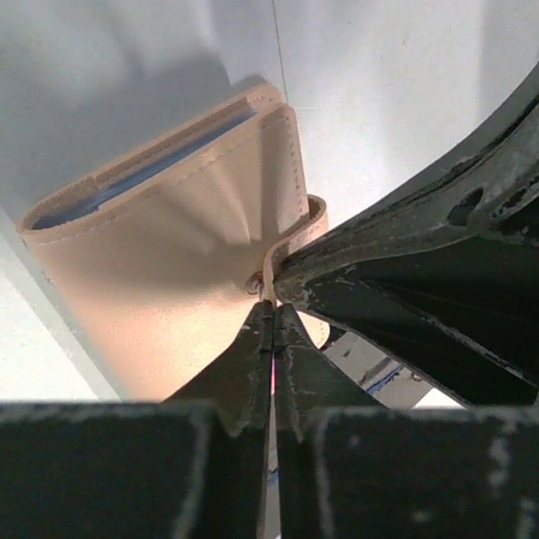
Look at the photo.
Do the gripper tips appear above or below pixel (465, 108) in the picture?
Below
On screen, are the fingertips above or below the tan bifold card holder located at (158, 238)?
Below
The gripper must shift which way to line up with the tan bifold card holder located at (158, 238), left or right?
Left
